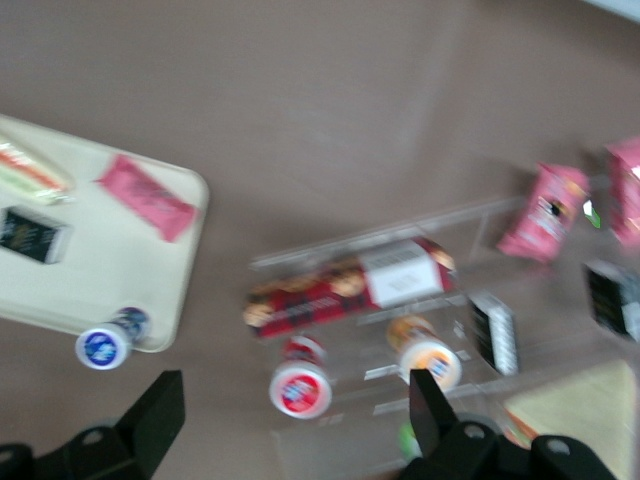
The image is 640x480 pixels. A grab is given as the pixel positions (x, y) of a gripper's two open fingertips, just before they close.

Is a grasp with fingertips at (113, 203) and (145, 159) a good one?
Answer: Yes

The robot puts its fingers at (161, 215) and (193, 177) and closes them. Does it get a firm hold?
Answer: No

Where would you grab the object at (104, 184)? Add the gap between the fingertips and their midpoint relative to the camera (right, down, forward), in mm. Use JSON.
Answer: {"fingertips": [[130, 213], [159, 174]], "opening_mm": 66, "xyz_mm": [-237, -62, 508]}

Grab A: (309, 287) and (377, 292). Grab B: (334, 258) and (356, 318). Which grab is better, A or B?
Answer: B

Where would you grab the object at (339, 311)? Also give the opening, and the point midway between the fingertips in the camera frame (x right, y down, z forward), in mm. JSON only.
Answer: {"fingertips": [[329, 257], [355, 320]], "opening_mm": 85, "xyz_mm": [22, 59, 463]}

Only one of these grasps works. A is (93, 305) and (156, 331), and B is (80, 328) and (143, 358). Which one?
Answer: B

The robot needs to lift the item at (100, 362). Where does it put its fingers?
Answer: [[93, 316], [134, 360]]

